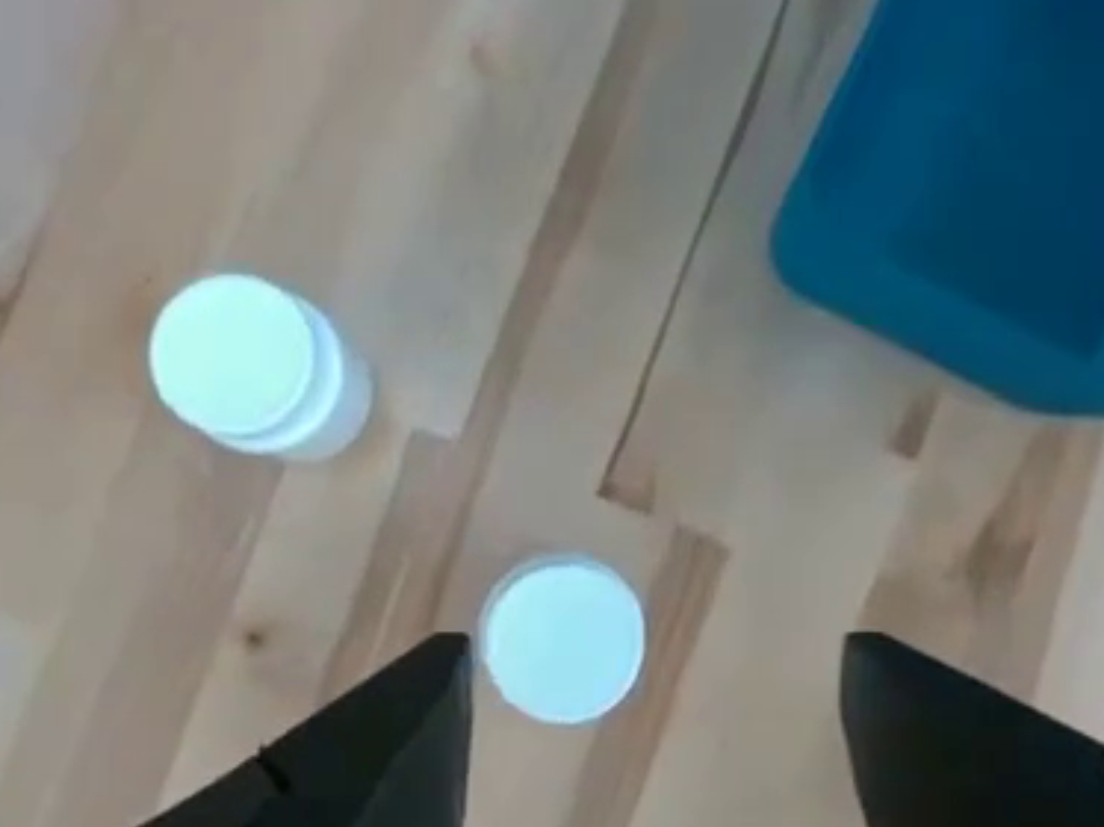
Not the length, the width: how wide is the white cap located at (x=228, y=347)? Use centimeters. 3.5 centimeters.
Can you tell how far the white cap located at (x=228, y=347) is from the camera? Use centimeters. 20.8 centimeters.
